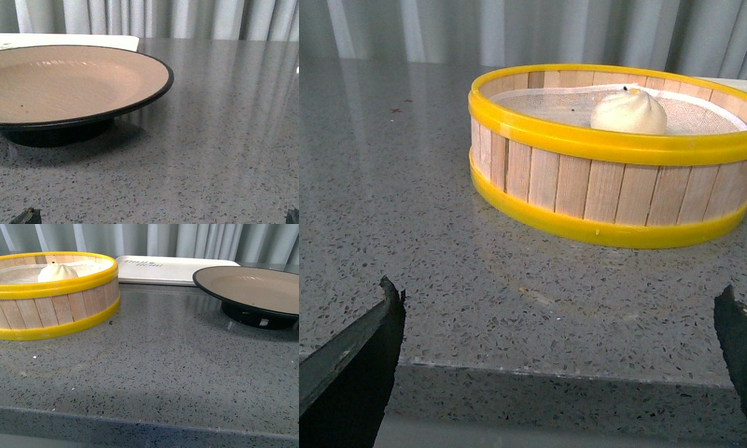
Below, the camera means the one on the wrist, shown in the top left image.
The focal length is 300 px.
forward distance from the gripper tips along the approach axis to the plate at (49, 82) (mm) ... 252
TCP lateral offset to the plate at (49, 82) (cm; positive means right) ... -10.1
